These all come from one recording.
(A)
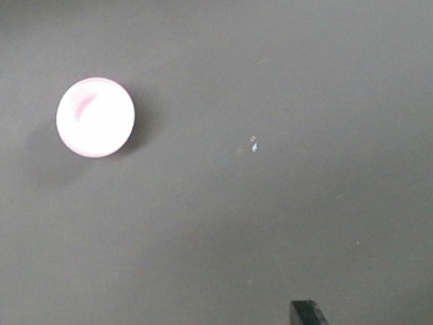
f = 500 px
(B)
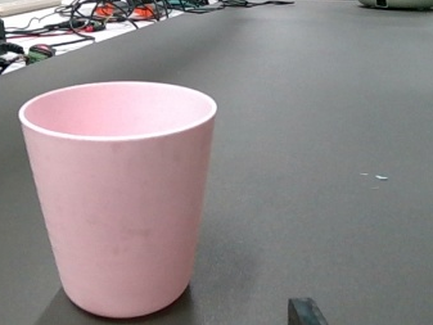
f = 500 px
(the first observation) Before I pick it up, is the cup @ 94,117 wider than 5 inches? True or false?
False.
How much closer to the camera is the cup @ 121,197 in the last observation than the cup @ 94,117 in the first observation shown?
15 inches.
